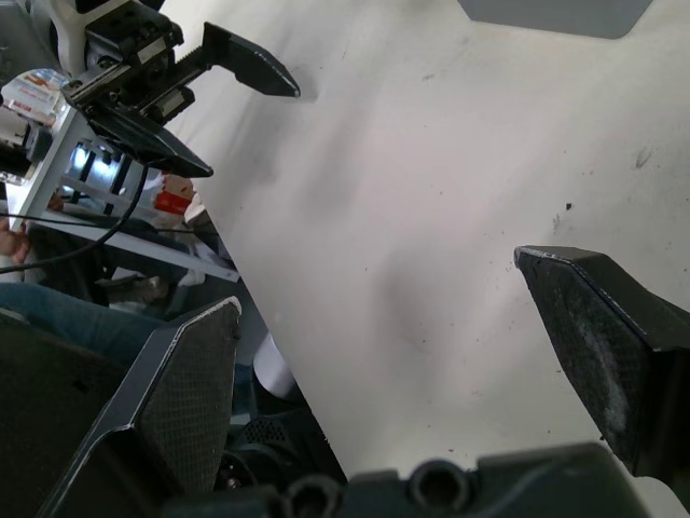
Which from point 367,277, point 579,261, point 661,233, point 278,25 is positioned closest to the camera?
point 579,261

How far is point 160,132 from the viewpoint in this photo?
22.9 cm

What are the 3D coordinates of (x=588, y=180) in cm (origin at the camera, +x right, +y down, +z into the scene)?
(7.7, -2.5, 13.7)

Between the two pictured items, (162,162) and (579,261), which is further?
(162,162)

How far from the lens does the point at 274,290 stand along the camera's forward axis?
249mm

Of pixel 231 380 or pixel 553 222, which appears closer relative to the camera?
pixel 231 380

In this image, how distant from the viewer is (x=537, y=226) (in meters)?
0.143

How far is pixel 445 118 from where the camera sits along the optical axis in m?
0.186

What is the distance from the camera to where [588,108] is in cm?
14.3

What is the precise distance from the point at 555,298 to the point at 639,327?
2.5cm

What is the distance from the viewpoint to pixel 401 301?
17.5 cm

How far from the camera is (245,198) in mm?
296

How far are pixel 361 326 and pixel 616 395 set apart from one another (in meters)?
0.126

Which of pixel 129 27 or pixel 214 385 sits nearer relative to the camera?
pixel 214 385

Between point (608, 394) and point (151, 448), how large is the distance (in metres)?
0.074

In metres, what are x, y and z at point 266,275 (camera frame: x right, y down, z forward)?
(-0.049, 0.011, 0.258)

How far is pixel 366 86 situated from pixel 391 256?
103 millimetres

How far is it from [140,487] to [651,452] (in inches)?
3.07

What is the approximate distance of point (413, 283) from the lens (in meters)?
0.173

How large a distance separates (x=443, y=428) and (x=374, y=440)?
0.109 ft

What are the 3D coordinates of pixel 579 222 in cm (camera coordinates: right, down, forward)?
(7.3, -1.1, 13.4)

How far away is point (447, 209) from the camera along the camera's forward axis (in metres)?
0.170

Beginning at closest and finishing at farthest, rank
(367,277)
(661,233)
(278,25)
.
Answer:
(661,233) → (367,277) → (278,25)
